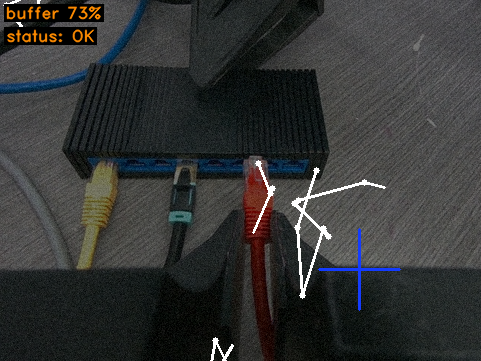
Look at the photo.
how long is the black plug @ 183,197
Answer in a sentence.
Along its longest axis, the black plug @ 183,197 measures 0.033 m.
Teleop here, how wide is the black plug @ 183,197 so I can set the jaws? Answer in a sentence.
The span of the black plug @ 183,197 from edge to edge is 0.012 m.
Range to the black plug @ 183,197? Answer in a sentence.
In camera coordinates, the black plug @ 183,197 has a depth of 0.167 m.
